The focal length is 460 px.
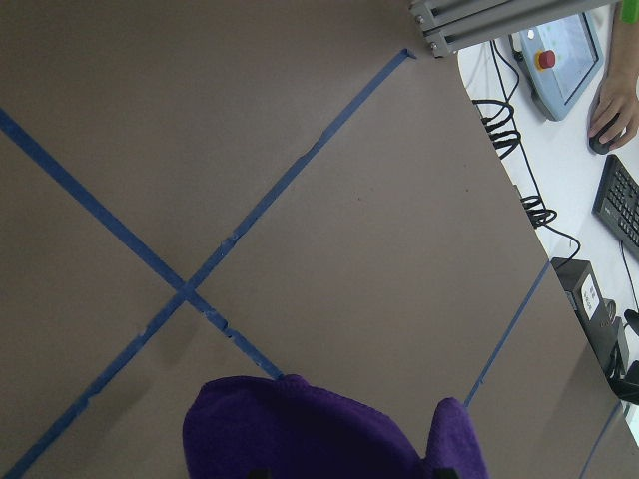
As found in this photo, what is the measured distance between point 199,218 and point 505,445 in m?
0.57

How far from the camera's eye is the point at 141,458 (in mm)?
365

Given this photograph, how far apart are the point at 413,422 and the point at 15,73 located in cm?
51.5

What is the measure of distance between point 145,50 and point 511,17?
0.33 meters

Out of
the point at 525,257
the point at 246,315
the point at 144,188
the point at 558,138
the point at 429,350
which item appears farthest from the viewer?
the point at 558,138

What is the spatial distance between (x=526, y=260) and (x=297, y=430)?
553 millimetres

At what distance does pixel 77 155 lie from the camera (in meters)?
0.32

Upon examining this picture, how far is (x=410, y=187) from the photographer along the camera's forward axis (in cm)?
52.0

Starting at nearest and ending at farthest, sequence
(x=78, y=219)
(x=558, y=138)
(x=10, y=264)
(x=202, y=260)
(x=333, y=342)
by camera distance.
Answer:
(x=10, y=264) → (x=78, y=219) → (x=202, y=260) → (x=333, y=342) → (x=558, y=138)

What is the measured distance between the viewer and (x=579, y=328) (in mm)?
784

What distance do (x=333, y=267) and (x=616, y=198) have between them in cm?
82.6

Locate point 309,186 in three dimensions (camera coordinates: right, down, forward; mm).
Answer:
(-10, -53, 440)

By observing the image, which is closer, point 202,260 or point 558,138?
point 202,260

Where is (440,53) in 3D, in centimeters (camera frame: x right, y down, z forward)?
(13.3, -20.9, 51.2)

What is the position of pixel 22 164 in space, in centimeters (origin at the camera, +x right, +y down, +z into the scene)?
(-19.6, -5.1, 30.5)

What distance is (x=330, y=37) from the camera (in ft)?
1.45

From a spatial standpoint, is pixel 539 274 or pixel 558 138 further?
pixel 558 138

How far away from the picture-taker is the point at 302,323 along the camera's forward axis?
44.7 centimetres

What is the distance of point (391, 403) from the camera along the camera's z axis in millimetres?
529

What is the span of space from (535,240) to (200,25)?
1.783ft

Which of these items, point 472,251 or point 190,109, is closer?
point 190,109

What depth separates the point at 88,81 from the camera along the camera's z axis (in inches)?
12.76

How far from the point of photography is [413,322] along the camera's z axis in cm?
54.0
